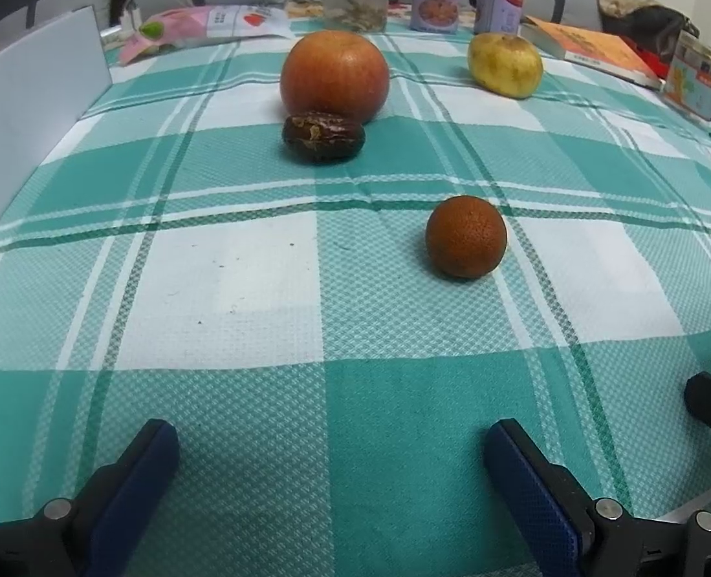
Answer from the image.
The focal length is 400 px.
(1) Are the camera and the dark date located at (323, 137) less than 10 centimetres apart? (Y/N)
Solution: N
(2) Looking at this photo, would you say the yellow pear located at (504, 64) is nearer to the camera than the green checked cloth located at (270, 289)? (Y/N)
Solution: N
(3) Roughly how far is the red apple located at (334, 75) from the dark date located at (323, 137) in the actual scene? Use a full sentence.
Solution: Measured in 3D, the distance from the red apple located at (334, 75) to the dark date located at (323, 137) is 4.8 centimetres.
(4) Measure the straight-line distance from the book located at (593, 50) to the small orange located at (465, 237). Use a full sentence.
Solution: The distance separating the book located at (593, 50) and the small orange located at (465, 237) is roughly 56.6 centimetres.
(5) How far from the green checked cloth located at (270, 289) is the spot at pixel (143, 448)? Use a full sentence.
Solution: A straight line from the spot at pixel (143, 448) to the green checked cloth located at (270, 289) would be 7.7 centimetres long.
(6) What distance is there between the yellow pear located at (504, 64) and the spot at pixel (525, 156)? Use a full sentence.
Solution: In the real scene, the yellow pear located at (504, 64) and the spot at pixel (525, 156) are separated by 10.9 centimetres, point to point.
